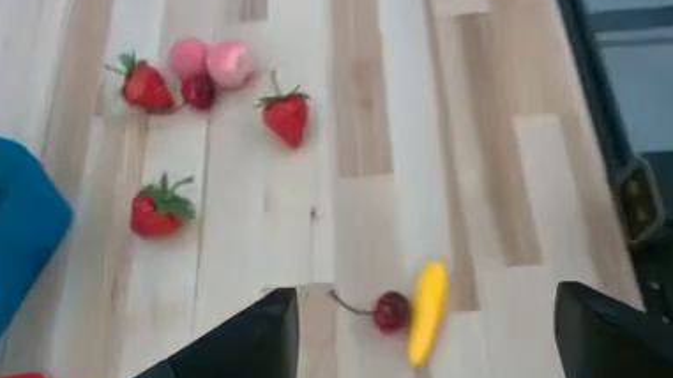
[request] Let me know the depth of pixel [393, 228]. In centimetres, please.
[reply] 37.3
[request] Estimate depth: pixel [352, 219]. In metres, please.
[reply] 0.379
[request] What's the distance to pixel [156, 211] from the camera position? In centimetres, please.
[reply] 36.8
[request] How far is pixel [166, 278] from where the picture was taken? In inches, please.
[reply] 14.7
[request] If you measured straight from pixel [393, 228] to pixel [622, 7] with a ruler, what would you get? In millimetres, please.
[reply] 1432
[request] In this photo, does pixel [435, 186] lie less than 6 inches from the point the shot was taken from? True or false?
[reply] False
